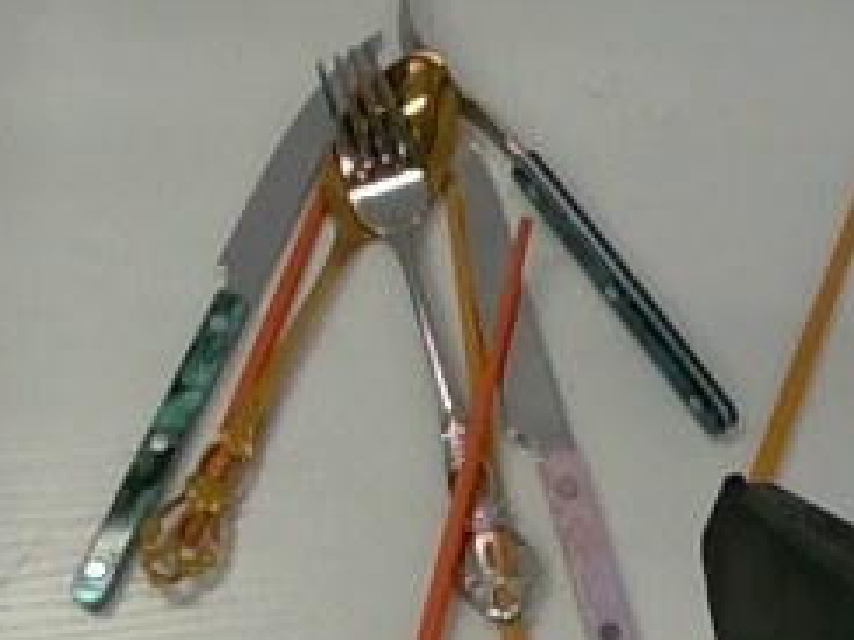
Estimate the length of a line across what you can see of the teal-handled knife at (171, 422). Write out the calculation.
Real span ≈ 19.6 cm
Opposite edges: (87, 605), (320, 104)
Span in the image = √((320 − 87)² + (605 − 104)²) = 553 px
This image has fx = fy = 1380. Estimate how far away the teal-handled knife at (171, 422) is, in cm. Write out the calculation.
Depth = focal length × real span / span in the image = 1380 × 19.6 / 553 = 48.9 cm
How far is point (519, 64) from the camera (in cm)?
50.2
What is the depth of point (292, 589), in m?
0.43
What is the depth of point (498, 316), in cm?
45.2
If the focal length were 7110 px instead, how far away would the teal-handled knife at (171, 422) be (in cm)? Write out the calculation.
Depth = focal length × real span / span in the image = 7110 × 19.6 / 553 = 252.0 cm
